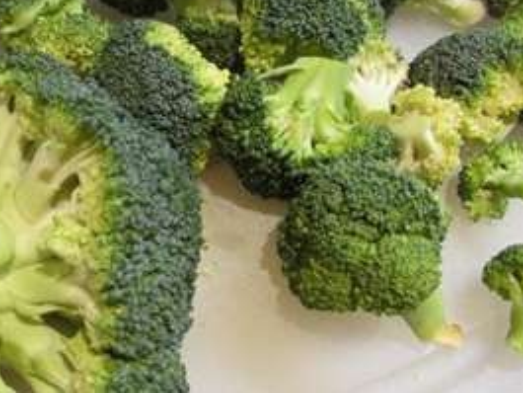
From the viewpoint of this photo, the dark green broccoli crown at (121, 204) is 50.6cm away.
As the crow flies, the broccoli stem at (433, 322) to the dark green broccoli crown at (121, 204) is 12.5cm.
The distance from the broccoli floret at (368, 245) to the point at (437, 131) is 6.5cm.
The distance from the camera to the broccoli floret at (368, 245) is 53.7cm.
